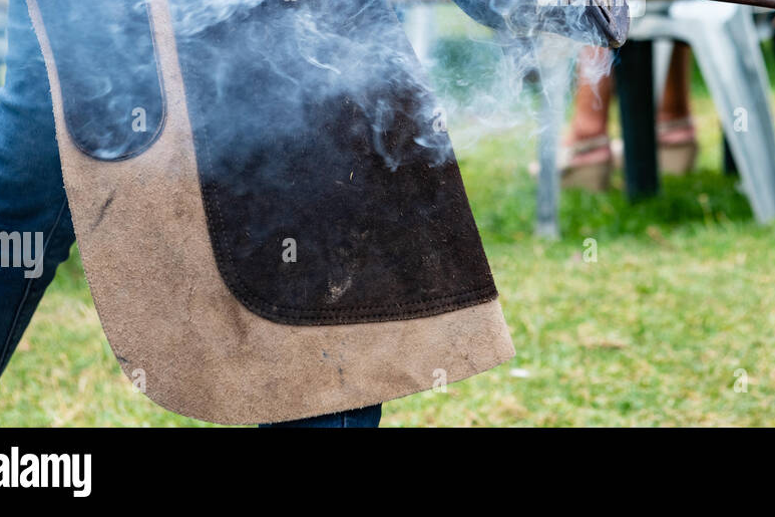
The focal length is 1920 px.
camera to the sandal at pixel (x=670, y=148) distance pls
Tell me briefly. Answer: About 3.36m.
Is the sandal at pixel (x=670, y=148)'s width under 0.15m? Reply YES or NO. Answer: YES.
